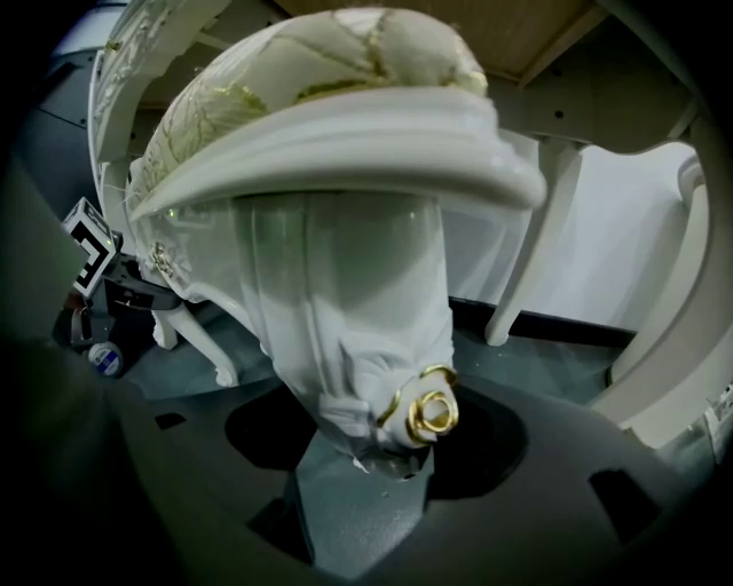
<question>depth from camera for point [459, 339]
[inches]</question>
<answer>18.6 inches</answer>
<question>Does point [506, 302] fall at a range of less than 26 inches from the camera?</question>
<answer>yes</answer>
<question>Quick check: how far is point [506, 302] from point [519, 379], in inches?</question>
<answer>8.4 inches</answer>
